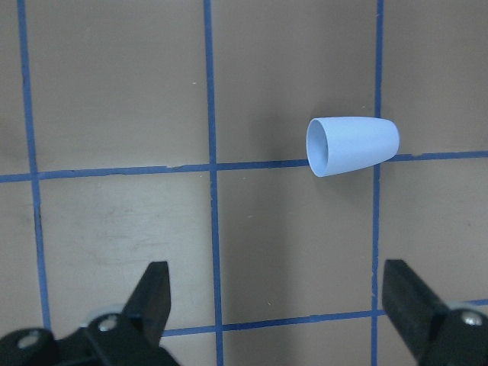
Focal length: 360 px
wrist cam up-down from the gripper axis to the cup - up: 2.5 centimeters
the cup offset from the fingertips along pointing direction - 29.7 centimeters
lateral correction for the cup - right: 9.7 centimeters
